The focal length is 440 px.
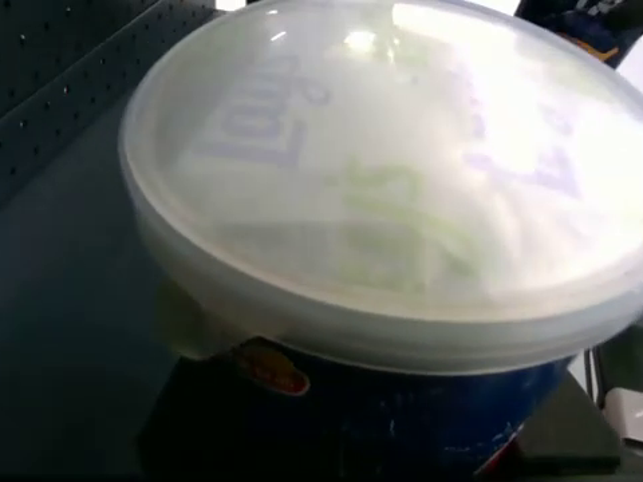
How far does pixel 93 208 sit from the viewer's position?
32.2cm

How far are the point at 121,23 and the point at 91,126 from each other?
10.6cm

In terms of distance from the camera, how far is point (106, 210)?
32.1 centimetres

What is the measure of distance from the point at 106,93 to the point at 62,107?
0.058 meters

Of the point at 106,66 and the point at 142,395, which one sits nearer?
the point at 142,395

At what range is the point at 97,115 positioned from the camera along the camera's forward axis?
1.310ft

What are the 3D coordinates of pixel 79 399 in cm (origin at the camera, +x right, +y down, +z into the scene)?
(-12.9, 8.5, 23.0)

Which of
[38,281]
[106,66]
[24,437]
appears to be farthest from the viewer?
[106,66]

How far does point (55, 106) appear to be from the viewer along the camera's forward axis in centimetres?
35.0

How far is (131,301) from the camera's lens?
273 mm

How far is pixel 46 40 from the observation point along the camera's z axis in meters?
0.330

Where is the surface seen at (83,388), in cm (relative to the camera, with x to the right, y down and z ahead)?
(-12.9, 8.0, 23.4)

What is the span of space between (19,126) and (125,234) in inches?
4.57

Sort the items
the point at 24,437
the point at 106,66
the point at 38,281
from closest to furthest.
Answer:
1. the point at 24,437
2. the point at 38,281
3. the point at 106,66

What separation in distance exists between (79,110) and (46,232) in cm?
13.1

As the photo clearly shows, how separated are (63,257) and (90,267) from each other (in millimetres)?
21

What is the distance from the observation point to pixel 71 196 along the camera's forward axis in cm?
32.9

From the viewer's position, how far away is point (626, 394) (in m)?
0.417

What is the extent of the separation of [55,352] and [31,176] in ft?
0.539

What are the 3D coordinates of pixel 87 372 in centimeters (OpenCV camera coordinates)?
(-13.0, 7.3, 24.0)

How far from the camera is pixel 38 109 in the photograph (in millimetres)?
334
